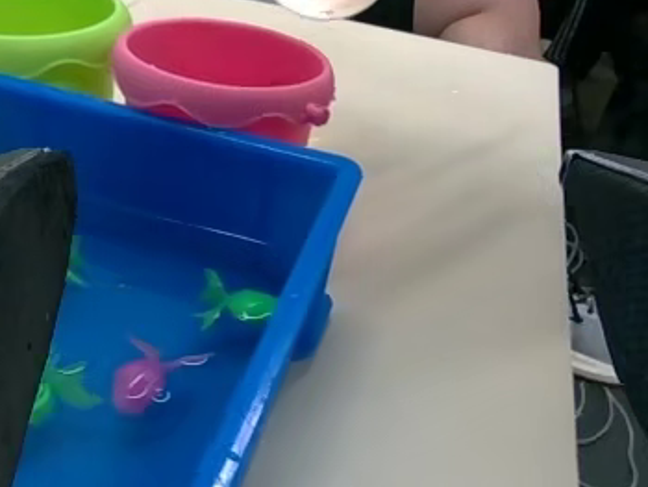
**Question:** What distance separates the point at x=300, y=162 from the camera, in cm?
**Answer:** 31.3 cm

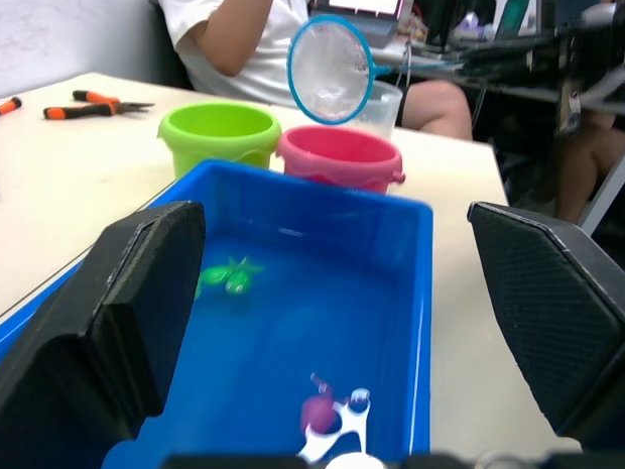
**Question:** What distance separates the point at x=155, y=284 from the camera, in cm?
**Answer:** 6.5 cm

